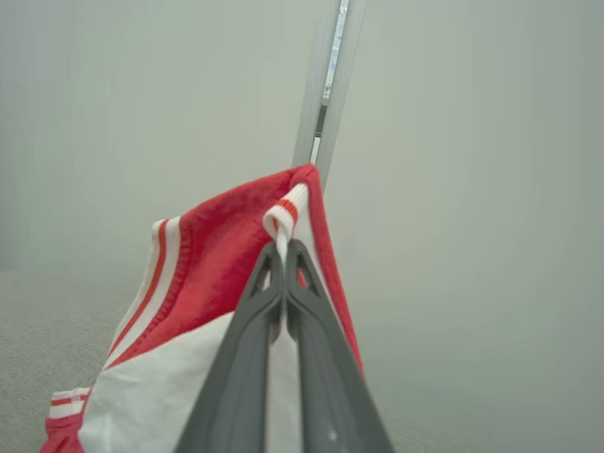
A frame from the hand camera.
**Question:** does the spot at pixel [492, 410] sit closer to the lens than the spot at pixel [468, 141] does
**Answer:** no

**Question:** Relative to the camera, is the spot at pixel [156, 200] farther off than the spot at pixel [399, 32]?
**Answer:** yes

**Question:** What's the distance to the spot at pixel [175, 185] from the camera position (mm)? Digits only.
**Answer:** 735

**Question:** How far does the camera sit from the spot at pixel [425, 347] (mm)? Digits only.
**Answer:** 687

